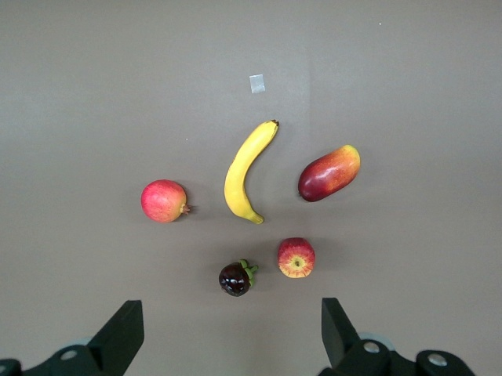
To drag a selection box from the center of the banana to the center of the apple in top-origin pixel coordinates, would the y displacement be positive or negative?
Answer:
Positive
Treating the image as a 2D array with row 0 at the bottom, is the banana in a lower-numbered row than the apple?
Answer:
No
If this photo were flipped horizontally, would the apple appear on the right or left side of the gripper?
Answer:
Left
